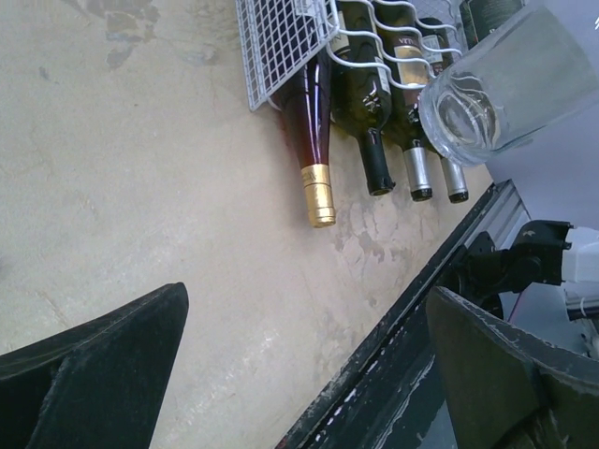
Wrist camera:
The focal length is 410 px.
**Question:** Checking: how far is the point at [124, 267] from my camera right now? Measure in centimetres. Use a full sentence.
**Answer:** The point at [124, 267] is at a depth of 33.0 cm.

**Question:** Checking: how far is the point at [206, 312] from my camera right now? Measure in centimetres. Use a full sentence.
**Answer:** The point at [206, 312] is at a depth of 36.0 cm.

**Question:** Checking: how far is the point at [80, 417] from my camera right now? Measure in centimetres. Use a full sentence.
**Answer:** The point at [80, 417] is at a depth of 8.7 cm.

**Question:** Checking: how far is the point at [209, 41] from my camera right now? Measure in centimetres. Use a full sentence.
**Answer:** The point at [209, 41] is at a depth of 44.4 cm.

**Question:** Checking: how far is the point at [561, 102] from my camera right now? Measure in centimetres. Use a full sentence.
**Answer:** The point at [561, 102] is at a depth of 29.4 cm.

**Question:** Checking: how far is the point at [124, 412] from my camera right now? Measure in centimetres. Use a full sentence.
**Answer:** The point at [124, 412] is at a depth of 10.5 cm.

